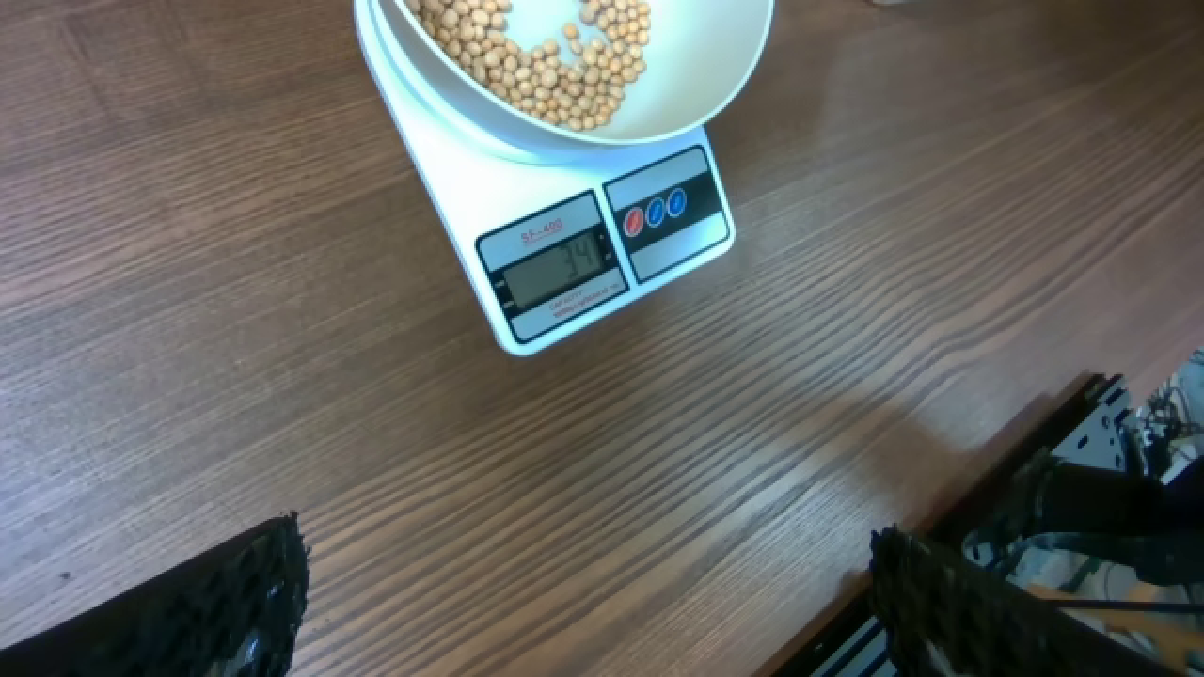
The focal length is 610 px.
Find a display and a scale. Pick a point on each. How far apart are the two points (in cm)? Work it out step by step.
Display: pixel (557, 269), depth ≈ 29.9 cm
Scale: pixel (584, 226), depth ≈ 30.4 cm
Offset in the image plane ≈ 2.5 cm
Depth offset = 30.4 - 29.9 = 0.5 cm
Distance = √(offset in the image plane² + depth offset²) = √(2.5² + 0.5²) = 2.5 cm
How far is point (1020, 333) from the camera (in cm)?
48.0
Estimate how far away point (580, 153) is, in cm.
24.7
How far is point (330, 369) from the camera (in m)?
0.27
